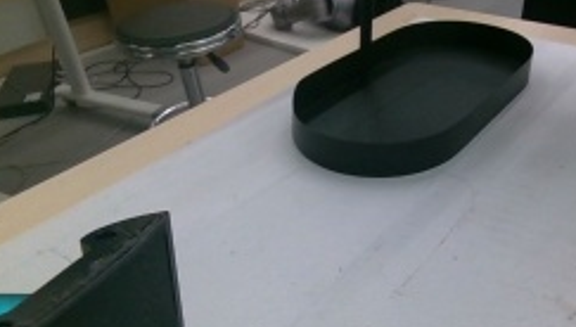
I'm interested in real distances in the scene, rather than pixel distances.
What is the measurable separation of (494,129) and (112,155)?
0.342 meters

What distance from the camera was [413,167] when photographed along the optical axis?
1.245 feet

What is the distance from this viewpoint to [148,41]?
1.311 metres

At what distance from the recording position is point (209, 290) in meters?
0.309

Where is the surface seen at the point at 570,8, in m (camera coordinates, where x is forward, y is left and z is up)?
(1.943, -1.120, 0.624)

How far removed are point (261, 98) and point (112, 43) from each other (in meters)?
2.304

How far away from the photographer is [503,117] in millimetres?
442

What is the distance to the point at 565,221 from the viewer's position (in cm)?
31.7

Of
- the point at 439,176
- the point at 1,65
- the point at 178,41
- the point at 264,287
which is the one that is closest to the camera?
the point at 264,287

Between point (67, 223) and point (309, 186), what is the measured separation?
0.553 ft

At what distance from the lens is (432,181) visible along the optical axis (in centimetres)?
37.2

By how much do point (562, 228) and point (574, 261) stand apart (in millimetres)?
32

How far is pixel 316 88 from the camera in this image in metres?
0.478

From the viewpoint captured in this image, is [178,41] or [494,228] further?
[178,41]

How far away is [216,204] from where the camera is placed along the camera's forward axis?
0.380 m

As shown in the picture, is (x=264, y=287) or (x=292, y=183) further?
(x=292, y=183)

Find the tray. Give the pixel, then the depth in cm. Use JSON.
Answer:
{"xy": [416, 81], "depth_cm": 51.6}

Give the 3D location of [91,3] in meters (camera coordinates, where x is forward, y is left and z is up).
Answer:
(2.527, 0.857, 0.706)
